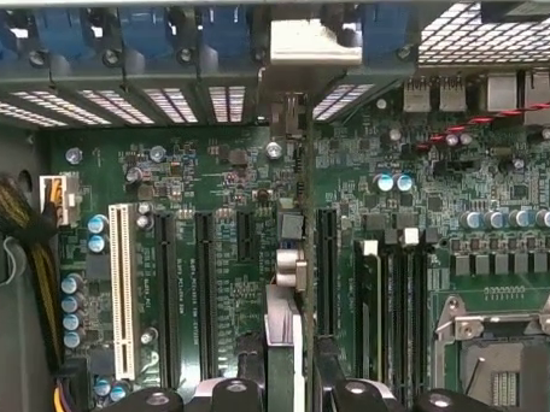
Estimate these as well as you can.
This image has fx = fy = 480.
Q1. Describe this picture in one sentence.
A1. It looks down into an open computer case at a green motherboard with expansion slots and a card standing upright, with parts of a gripper at the bottom edge.

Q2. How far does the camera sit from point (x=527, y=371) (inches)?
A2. 10.0

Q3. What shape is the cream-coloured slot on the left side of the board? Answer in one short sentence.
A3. It is a long, narrow rectangle.

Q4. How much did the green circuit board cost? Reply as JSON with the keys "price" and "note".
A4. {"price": null, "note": "The photo doesn't show what the board cost, so I can't tell."}

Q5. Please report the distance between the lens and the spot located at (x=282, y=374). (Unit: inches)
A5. 5.2

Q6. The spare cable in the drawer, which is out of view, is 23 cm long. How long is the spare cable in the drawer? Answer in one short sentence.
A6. The spare cable is 23 cm long.

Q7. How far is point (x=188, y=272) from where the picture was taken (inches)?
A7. 9.4

